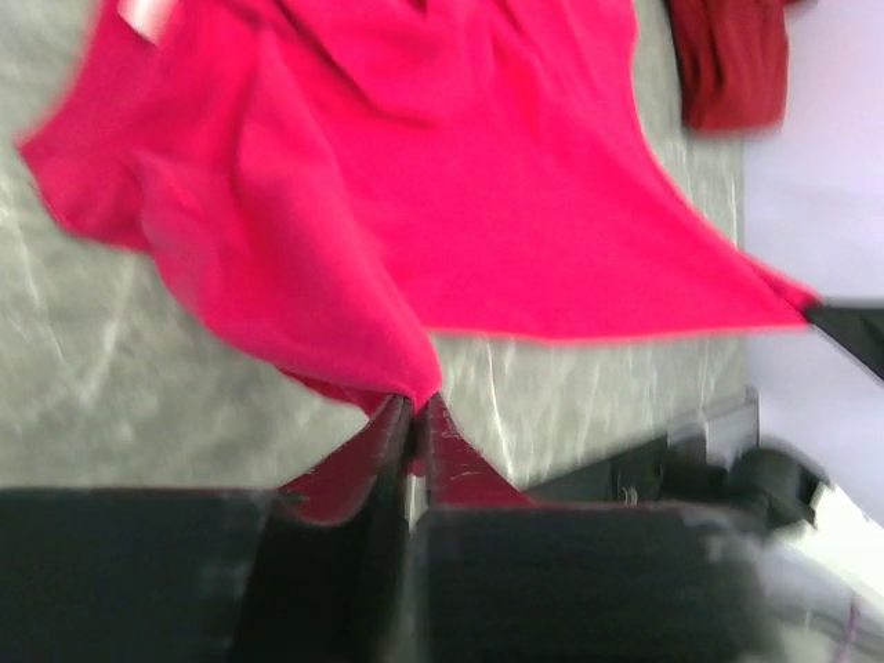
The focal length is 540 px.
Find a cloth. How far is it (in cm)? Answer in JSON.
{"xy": [489, 221], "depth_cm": 40.9}
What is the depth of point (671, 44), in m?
0.61
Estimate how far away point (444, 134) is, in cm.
38.2
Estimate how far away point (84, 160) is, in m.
0.25
